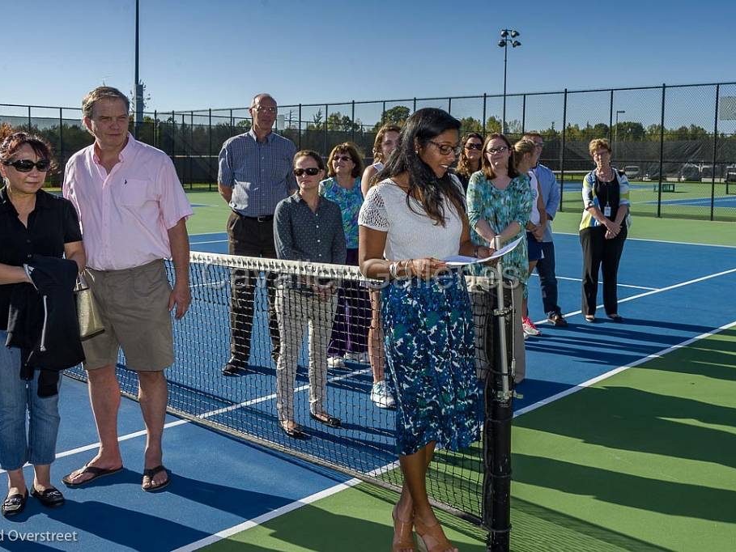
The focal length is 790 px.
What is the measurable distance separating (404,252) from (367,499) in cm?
157

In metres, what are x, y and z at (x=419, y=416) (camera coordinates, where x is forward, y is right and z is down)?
(3.70, 0.24, 0.66)

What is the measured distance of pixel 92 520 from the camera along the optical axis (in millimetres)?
4229

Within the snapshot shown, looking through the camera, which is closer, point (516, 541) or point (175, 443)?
point (516, 541)

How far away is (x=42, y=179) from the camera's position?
165 inches

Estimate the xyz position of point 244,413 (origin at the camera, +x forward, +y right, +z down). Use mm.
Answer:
(6000, -942, 1043)

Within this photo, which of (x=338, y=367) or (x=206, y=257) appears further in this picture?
(x=338, y=367)

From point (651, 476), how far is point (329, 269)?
7.74 feet

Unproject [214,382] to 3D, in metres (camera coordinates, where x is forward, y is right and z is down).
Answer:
(6.75, -1.32, 0.91)

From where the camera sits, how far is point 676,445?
539cm

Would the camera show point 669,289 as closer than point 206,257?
No

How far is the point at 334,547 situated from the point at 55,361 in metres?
1.73

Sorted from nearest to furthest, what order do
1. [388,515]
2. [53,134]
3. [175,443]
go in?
1. [388,515]
2. [175,443]
3. [53,134]

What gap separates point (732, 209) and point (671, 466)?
23974mm

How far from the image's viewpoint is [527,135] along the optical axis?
8.08 meters

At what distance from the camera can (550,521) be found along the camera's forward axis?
14.1ft

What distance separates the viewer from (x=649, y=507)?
446cm

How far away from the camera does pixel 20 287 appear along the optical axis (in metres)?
4.16

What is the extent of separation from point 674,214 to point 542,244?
1659cm

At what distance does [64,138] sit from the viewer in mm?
34323

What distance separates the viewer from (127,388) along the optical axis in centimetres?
660

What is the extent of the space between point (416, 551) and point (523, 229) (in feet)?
11.1

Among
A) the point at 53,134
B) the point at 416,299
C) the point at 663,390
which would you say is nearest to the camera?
the point at 416,299
